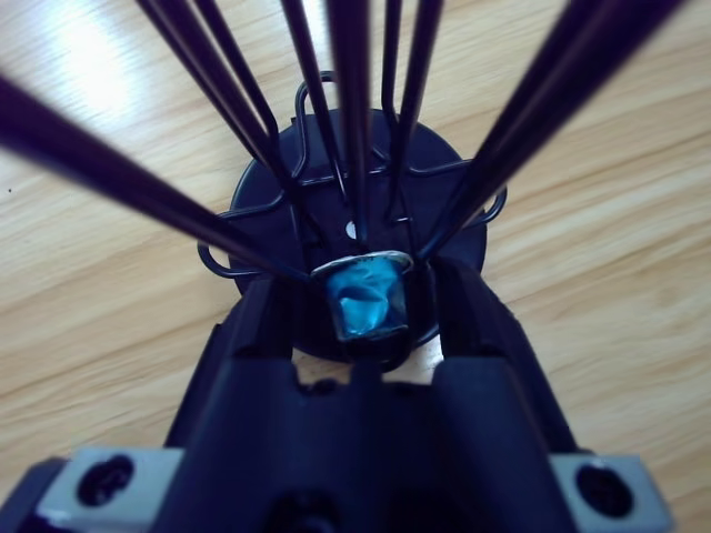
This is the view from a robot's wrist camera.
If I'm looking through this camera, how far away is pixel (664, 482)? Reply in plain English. Approximately 13.3 centimeters.
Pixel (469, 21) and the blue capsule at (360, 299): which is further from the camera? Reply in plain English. That's pixel (469, 21).
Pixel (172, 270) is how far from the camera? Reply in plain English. 15.1 centimeters from the camera.
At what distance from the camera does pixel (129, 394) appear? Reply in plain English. 14.6 centimeters, roughly.
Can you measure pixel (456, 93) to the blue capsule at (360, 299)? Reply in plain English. About 11.2 centimeters.
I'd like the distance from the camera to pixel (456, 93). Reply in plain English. About 15.4 centimeters.
